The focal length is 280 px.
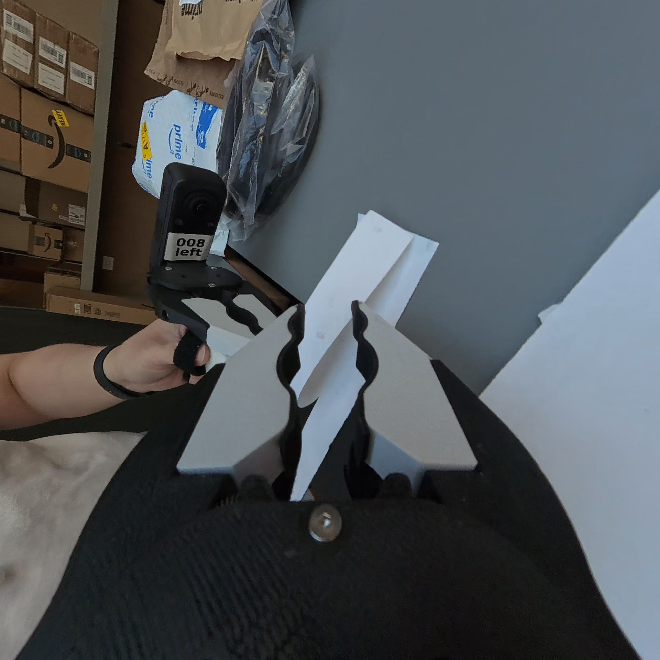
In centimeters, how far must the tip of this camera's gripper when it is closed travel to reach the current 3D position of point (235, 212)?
16.6

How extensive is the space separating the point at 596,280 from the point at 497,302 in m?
0.032

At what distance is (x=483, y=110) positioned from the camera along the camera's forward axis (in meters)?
0.130

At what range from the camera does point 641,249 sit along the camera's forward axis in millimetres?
89

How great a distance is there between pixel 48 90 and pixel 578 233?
8.514ft

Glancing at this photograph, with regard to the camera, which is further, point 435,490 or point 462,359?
point 462,359

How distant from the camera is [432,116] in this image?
0.491 ft

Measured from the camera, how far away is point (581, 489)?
0.095 meters

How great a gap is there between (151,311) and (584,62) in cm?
259.1

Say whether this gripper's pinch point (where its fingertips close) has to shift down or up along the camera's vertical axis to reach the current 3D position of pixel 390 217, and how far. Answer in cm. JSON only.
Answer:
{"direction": "up", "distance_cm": 5.5}

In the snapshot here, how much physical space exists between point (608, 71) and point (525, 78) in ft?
0.097

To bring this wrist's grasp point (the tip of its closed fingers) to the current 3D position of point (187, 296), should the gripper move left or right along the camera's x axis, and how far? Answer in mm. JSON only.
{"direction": "left", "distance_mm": 111}

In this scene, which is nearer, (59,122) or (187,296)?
(187,296)

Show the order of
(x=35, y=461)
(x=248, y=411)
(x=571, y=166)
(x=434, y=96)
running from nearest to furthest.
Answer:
(x=248, y=411), (x=571, y=166), (x=434, y=96), (x=35, y=461)

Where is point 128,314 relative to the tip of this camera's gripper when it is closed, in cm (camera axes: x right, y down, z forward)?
(-155.9, -10.8, 199.4)

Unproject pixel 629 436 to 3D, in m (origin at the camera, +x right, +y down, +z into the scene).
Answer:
(0.095, 0.034, 0.088)

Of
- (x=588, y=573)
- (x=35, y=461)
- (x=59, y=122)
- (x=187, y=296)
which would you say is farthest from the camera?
(x=59, y=122)

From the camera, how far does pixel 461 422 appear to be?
0.240 feet

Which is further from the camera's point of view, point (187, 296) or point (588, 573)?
point (187, 296)

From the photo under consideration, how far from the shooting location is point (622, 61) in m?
0.095

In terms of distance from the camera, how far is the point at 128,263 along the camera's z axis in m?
2.379

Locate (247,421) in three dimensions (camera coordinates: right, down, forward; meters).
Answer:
(-0.022, 0.024, 0.073)

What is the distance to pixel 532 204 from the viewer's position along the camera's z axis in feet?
0.370

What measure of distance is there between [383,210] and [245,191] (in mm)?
124

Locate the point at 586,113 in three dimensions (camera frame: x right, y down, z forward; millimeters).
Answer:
(94, -79, 101)

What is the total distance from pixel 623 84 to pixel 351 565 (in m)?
0.164

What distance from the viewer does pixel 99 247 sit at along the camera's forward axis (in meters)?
2.225
